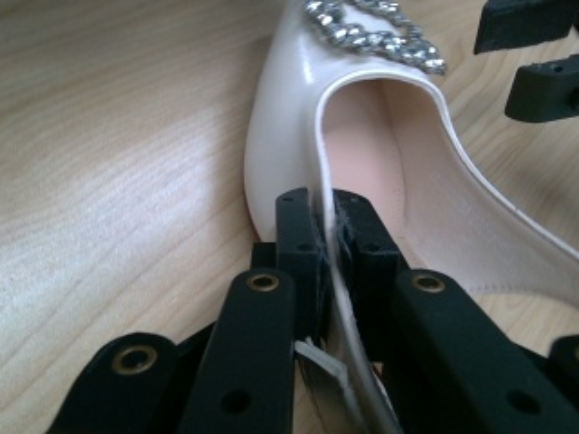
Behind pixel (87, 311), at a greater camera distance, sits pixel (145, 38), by 39 mm.
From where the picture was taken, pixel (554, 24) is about 171 mm away.
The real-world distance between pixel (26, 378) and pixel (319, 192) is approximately 90 mm.
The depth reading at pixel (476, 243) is 149 mm.
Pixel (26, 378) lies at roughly 99 mm from the camera.
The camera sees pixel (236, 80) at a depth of 164 mm.
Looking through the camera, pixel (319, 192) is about 101 mm away.
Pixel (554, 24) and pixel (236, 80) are 139 mm apart.
